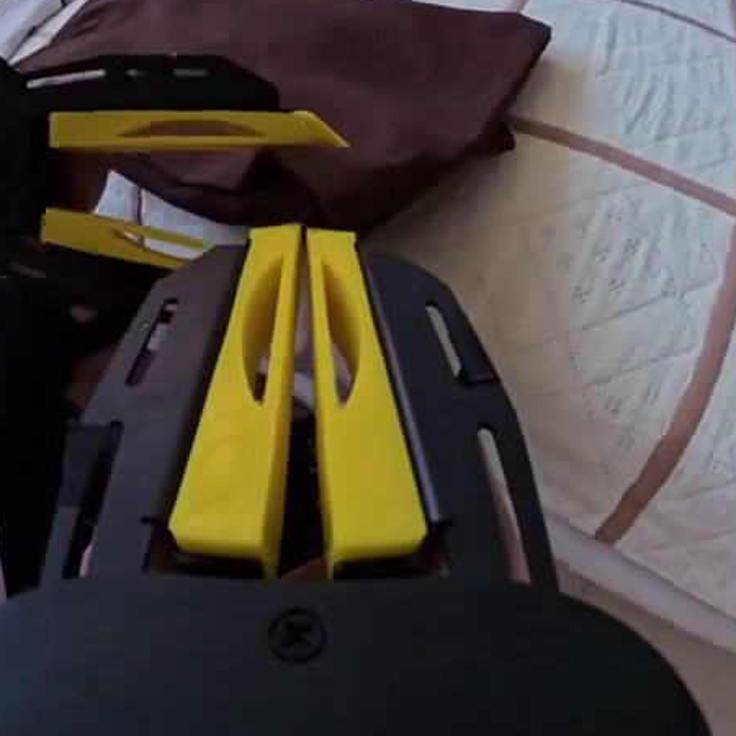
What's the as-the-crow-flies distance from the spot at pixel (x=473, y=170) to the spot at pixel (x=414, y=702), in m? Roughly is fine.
Roughly 0.24 m
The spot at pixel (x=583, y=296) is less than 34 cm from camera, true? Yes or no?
Yes
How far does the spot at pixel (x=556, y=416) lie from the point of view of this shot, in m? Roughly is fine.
Roughly 0.20 m
